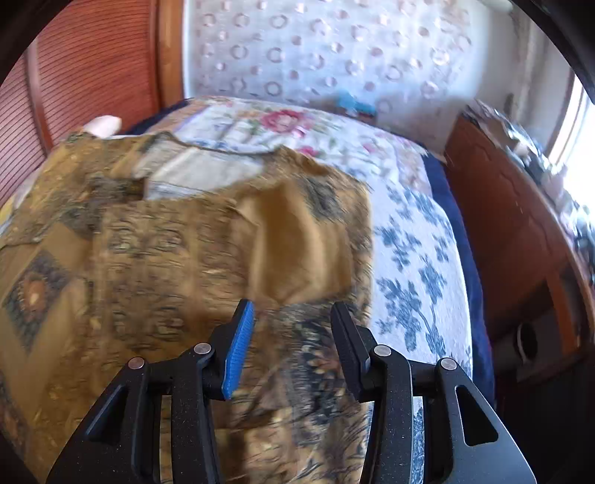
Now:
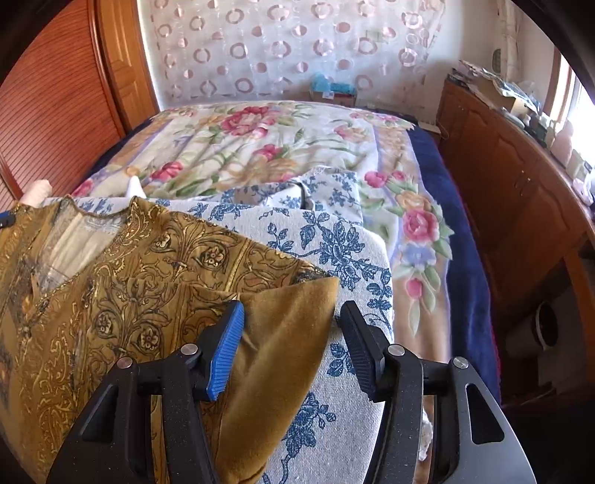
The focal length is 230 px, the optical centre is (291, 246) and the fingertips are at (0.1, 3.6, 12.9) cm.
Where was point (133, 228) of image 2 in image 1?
[283, 167]
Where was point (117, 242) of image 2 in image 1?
[271, 174]
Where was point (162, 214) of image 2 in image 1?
[314, 163]
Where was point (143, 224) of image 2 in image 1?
[293, 167]
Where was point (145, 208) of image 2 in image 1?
[295, 155]
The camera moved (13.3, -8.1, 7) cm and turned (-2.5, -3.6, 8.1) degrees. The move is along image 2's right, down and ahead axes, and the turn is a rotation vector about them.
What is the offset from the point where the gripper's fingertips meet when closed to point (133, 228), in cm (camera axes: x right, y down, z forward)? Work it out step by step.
In image 1: (283, 167)
Lens distortion: too large to triangulate
Depth ≈ 16.4 cm
Right of the camera ≈ -13.7 cm
Down from the camera ≈ -1.6 cm
From the fingertips = (right, down, depth) − fingertips = (-13.7, -1.6, 16.4) − (0.1, 3.6, 12.9) = (-13.8, -5.2, 3.5) cm
Between the fingers? no
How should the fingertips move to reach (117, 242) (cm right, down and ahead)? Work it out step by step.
In image 1: (271, 174)
Lens distortion: too large to triangulate
Depth ≈ 15.6 cm
Right of the camera ≈ -15.0 cm
Down from the camera ≈ -0.3 cm
From the fingertips = (right, down, depth) − fingertips = (-15.0, -0.3, 15.6) − (0.1, 3.6, 12.9) = (-15.1, -3.9, 2.7) cm
Between the fingers? no
